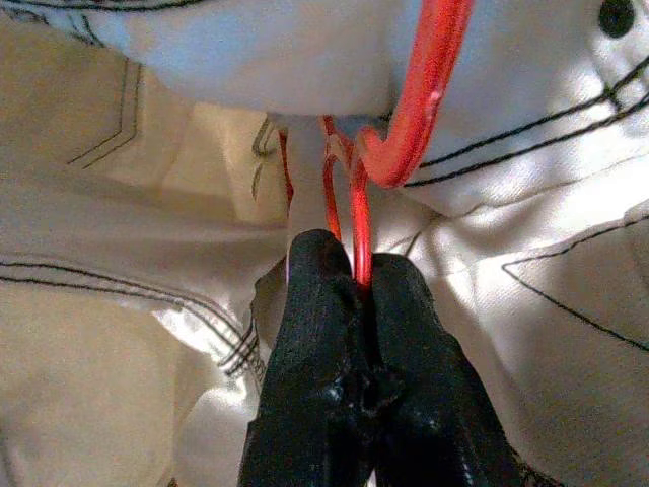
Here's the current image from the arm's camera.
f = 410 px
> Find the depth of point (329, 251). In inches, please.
3.5
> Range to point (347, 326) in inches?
2.6
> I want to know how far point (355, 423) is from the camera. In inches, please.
2.3
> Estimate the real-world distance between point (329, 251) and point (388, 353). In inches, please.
1.2
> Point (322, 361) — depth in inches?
2.4
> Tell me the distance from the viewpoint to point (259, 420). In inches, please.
2.3
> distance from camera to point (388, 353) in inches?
2.5
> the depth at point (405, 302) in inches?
2.8
